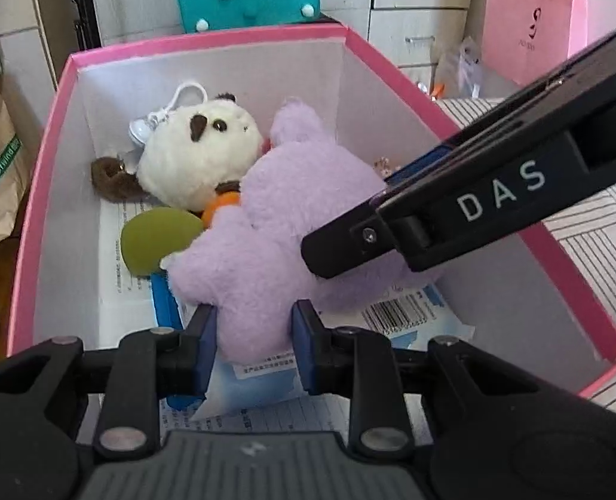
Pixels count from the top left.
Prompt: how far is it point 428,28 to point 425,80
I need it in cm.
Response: 17.8

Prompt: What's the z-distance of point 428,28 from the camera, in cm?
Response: 117.7

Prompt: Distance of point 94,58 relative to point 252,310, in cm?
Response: 22.2

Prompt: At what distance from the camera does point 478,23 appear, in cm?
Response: 114.3

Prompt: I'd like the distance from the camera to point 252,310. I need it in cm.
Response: 15.0

